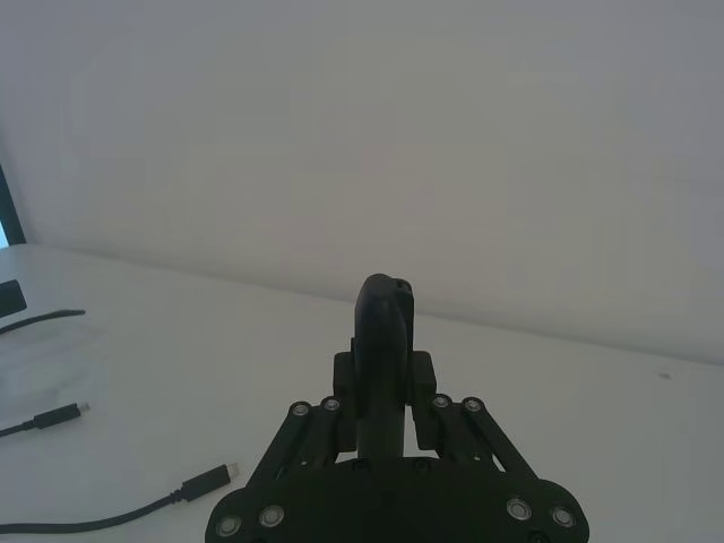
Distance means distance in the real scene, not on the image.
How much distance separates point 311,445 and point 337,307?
0.375 meters

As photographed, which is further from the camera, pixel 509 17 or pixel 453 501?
pixel 509 17

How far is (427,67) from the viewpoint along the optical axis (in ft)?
1.382

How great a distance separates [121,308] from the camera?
507 millimetres

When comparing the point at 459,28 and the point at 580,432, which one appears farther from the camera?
the point at 459,28

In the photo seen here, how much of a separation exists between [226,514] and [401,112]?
0.413 metres

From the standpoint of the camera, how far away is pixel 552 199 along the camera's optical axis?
0.432 m

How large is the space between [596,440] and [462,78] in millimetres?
329

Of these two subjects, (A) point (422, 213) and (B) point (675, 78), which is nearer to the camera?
(B) point (675, 78)

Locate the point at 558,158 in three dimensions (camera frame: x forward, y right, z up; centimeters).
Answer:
(41.6, 18.2, 10.6)

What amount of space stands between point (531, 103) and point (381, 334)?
1.121 ft

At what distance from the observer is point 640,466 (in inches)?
11.89

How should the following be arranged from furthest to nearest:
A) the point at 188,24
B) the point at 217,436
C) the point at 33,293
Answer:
the point at 33,293
the point at 188,24
the point at 217,436

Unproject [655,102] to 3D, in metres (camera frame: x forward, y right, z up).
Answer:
(0.372, 0.246, 0.143)

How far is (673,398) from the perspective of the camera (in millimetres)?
368

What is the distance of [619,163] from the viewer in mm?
400

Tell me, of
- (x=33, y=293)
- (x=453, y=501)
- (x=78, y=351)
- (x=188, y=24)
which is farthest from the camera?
(x=33, y=293)

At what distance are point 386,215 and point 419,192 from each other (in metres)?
0.046

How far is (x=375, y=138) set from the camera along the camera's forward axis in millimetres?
466

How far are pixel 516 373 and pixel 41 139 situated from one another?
69.0cm

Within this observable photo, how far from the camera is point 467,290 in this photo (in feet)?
1.643

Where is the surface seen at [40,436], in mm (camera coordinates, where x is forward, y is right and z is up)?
(323, -238, -121)

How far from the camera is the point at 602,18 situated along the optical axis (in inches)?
14.23
